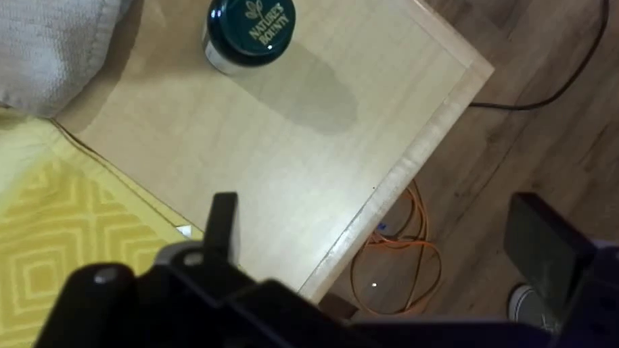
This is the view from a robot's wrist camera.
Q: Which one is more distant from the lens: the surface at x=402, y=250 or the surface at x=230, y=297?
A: surface at x=402, y=250
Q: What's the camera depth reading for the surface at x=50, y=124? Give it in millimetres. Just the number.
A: 321
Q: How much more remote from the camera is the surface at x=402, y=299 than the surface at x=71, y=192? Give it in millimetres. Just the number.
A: 950
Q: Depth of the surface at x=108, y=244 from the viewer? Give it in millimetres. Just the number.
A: 344
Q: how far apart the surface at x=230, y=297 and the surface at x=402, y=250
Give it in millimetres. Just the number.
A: 1204
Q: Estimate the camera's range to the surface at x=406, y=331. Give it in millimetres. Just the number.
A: 96
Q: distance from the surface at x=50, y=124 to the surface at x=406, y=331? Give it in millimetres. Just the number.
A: 301
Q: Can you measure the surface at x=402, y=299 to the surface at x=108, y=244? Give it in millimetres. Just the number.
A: 1045
